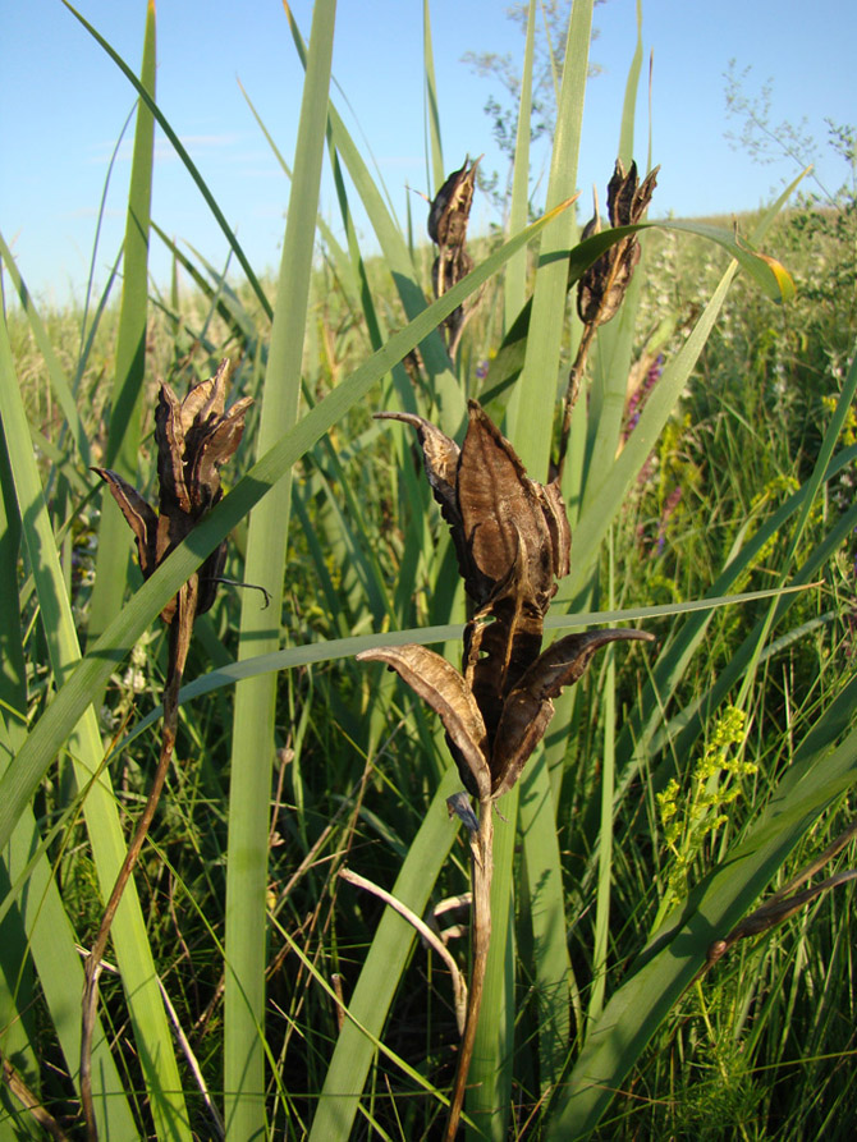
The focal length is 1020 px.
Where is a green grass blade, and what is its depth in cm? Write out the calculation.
Pixel: (535, 461)
Edges: (489, 1136), (573, 8)
Apparent size = sqrt((573 - 489)^2 + (1136 - 8)^2) = 1131 px
True size: about 35.9 cm
Distance from the camera = focal length * true size / apparent size = 1020 * 35.9 / 1131 = 32.4 cm
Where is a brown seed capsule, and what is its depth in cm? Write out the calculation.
Pixel: (504, 604)
Edges: (473, 400), (504, 792)
Apparent size = sqrt((504 - 473)^2 + (792 - 400)^2) = 393 px
True size: about 8.6 cm
Distance from the camera = focal length * true size / apparent size = 1020 * 8.6 / 393 = 22.3 cm
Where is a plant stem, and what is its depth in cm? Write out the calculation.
Pixel: (573, 391)
Edges: (558, 476), (589, 321)
Apparent size = sqrt((589 - 558)^2 + (476 - 321)^2) = 158 px
True size: about 6.3 cm
Distance from the camera = focal length * true size / apparent size = 1020 * 6.3 / 158 = 40.7 cm
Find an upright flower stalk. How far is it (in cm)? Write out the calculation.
Pixel: (157, 533)
Edges: (87, 1134), (228, 361)
Apparent size = sqrt((228 - 87)^2 + (1134 - 361)^2) = 786 px
True size: about 20.2 cm
Distance from the camera = focal length * true size / apparent size = 1020 * 20.2 / 786 = 26.2 cm
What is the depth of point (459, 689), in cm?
22.6
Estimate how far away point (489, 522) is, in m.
0.219
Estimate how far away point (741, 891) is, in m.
0.301
